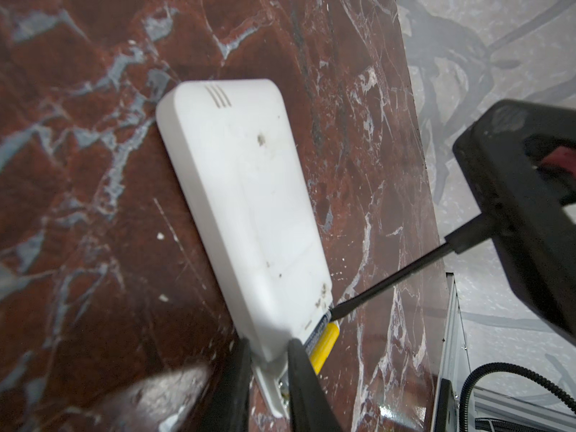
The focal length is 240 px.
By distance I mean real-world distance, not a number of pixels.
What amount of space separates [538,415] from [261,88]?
31.10 inches

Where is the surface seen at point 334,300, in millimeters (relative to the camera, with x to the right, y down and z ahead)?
(29, 50, 157)

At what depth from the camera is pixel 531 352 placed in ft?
1.662

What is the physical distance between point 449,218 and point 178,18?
530 mm

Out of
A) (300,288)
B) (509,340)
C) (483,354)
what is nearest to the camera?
(300,288)

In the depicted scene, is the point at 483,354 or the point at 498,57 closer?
the point at 498,57

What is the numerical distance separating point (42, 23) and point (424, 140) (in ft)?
1.665

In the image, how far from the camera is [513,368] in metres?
0.334

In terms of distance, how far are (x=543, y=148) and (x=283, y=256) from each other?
0.353 feet

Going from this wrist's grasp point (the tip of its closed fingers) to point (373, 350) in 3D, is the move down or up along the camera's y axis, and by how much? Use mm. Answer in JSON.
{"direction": "down", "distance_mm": 49}

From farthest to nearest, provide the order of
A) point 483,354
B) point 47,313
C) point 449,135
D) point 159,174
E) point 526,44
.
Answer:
point 483,354 → point 449,135 → point 526,44 → point 159,174 → point 47,313

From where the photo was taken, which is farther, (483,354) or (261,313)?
(483,354)

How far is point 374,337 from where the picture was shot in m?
0.200

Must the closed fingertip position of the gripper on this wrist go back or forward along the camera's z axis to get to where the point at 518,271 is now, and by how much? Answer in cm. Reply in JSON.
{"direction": "forward", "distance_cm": 2.1}

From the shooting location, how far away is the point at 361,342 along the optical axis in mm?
182

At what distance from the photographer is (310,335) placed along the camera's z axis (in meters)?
0.106

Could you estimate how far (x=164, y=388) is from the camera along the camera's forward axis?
0.073m

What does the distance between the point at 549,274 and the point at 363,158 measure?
0.144 m

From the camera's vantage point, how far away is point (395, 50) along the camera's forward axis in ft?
1.083

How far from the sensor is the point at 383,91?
27.4 centimetres

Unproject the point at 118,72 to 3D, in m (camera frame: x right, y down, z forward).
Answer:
(-0.052, -0.041, 0.070)

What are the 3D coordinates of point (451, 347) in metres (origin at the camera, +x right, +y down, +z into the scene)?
(0.273, 0.208, 0.433)

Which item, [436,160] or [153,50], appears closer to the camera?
[153,50]

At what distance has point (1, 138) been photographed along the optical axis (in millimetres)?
50

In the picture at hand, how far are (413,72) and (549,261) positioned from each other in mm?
432

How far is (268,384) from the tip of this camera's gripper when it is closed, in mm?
11

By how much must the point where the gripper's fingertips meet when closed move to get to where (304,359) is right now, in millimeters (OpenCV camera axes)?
(13, -7, -14)
